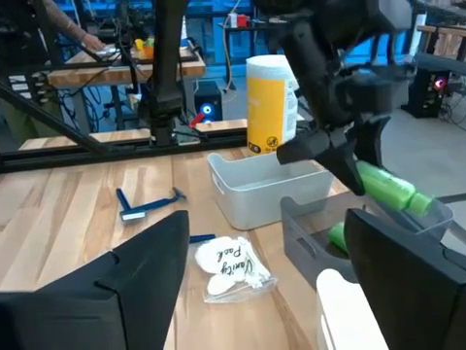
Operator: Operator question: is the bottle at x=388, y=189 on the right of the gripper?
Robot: Yes
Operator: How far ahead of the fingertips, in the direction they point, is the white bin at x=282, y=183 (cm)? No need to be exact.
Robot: 34 cm
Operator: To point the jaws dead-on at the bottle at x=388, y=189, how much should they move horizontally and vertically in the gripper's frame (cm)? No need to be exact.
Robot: Right 15 cm, then down 9 cm
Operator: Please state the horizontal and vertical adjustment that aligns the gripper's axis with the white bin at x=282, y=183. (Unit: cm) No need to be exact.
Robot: Right 5 cm, then down 12 cm
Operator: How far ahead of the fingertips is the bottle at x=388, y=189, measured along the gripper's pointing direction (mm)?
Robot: 231 mm
